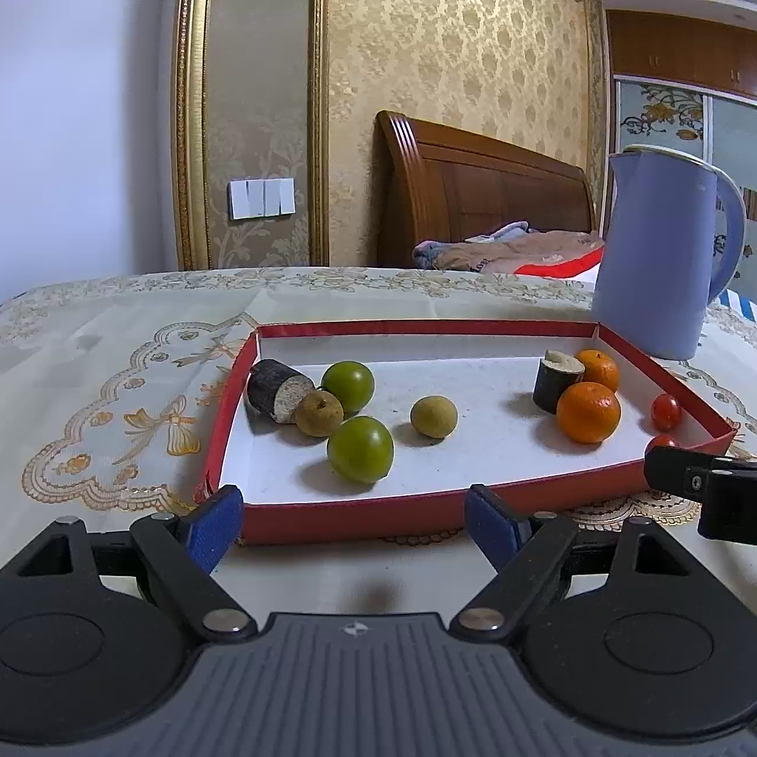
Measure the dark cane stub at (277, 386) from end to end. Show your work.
Actual span ≈ 3.5 cm
Edge pixels: (261, 414), (290, 366)
Span in the image = √((290 − 261)² + (414 − 366)²) = 56 px
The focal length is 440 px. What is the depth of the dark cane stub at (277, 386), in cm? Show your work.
Distance = focal length × actual span / span in the image = 440 × 3.5 / 56 = 27.5 cm
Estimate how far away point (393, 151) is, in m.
1.13
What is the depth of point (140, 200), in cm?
82.2
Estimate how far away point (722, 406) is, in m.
0.30
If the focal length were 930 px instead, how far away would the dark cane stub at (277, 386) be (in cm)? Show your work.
Distance = focal length × actual span / span in the image = 930 × 3.5 / 56 = 58.1 cm
